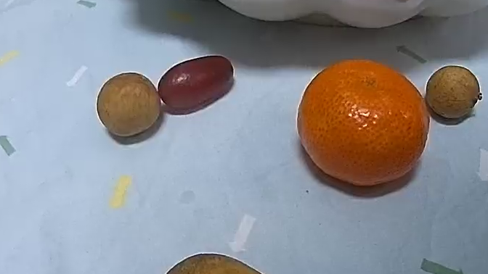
If the gripper were directly over the orange at pixel (x=362, y=122) but should be over the longan, which way should it shift to correct the error, right or left? Answer: Right.
Rotate the picture 90 degrees clockwise: which edge, top or bottom, is the longan now closer to? Answer: Bottom.
If a gripper carried one of them right in front of its camera, which would leave more of the scene visible, the longan or the orange at pixel (x=362, y=122)? Answer: The longan.
If the image were flipped vertically, which would be further left, the red grape at pixel (x=197, y=83) or the orange at pixel (x=362, y=122)? Answer: The red grape.
Which would be more likely to stick out past the edges of a small coaster if placed on it, the orange at pixel (x=362, y=122) or the longan? Answer: The orange.
